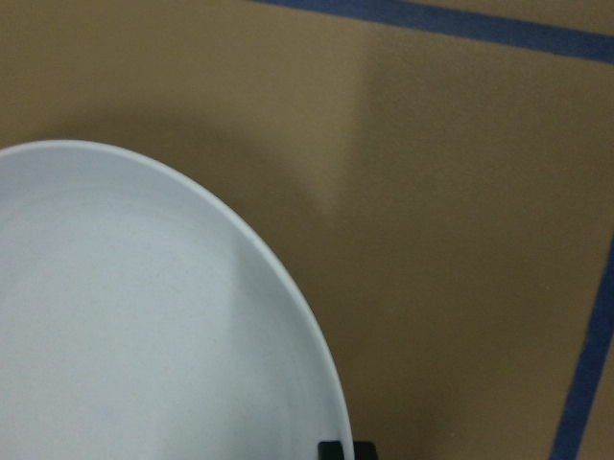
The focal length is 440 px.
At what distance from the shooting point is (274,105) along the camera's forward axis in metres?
0.19

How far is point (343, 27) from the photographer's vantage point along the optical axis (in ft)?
0.59

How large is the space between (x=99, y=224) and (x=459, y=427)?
171mm

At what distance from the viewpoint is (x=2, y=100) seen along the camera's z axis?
20.6cm

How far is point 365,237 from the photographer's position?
18.4 cm

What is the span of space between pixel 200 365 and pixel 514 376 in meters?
0.13

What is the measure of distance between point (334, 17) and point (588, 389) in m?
0.18

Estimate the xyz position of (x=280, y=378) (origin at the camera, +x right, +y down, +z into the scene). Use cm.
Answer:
(-1.1, 5.9, 17.5)

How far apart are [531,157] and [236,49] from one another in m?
0.13

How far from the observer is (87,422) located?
0.641 feet

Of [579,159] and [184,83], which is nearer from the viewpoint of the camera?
[579,159]

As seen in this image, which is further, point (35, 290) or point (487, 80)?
point (35, 290)

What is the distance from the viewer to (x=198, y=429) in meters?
0.19

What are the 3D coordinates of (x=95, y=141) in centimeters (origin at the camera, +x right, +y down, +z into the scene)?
(-9.6, -3.9, 20.0)

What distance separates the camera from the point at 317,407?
16.1 cm

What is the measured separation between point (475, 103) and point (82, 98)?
0.17 m

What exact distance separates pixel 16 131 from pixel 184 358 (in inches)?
5.18

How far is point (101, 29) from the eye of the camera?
0.20m

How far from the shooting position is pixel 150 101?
195 mm

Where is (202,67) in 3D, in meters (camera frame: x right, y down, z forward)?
(-0.045, -0.069, 0.191)
